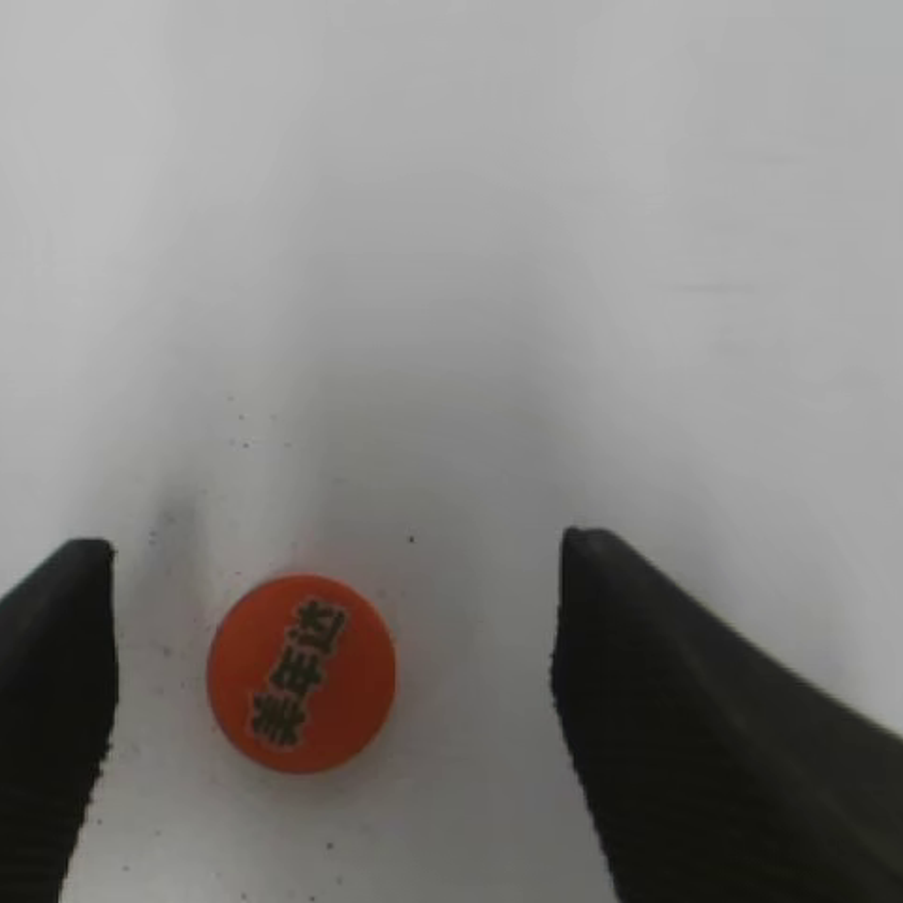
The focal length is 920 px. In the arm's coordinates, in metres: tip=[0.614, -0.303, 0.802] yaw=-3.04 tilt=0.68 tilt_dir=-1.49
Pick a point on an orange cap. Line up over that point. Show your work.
Orange cap: at (303, 670)
Going straight down, the gripper lands at: (335, 617)
Offset right in the picture ≈ -0.005 m
Offset up in the picture ≈ -0.008 m
Picture right, in the arm's axes = (cos(yaw), sin(yaw)) = (cos(-3.04), sin(-3.04)) = (-0.995, -0.101)
Picture up, in the arm's axes = (-sin(yaw), cos(yaw)) = (0.101, -0.995)
Move = offset right × picture right + offset up × picture up = -0.005 × (-0.995, -0.101) + (-0.008) × (0.101, -0.995) = (0.004, 0.008) m
Target = tip + move = (0.614, -0.303) + (0.004, 0.008) = (0.618, -0.295) m
Distance to move = √(0.004² + 0.008²) = 0.009 m
Lined up already (within 0.02 m)? 0.009 < 0.02, so yes
